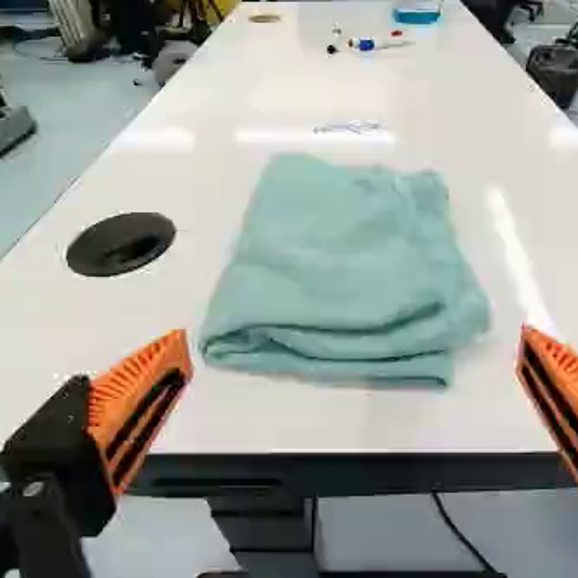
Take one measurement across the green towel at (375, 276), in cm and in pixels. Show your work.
Actual span ≈ 17.6 cm
Opposite edges: (231, 257), (483, 291)
Apparent span = sqrt((483 - 231)^2 + (291 - 257)^2) = 254 px
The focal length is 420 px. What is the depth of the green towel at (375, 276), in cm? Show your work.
Depth = focal length * actual span / apparent span = 420 * 17.6 / 254 = 29.1 cm
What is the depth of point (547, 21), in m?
3.91
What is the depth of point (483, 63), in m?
0.70
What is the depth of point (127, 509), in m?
0.89
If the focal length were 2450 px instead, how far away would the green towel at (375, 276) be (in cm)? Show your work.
Depth = focal length * actual span / apparent span = 2450 * 17.6 / 254 = 169.8 cm
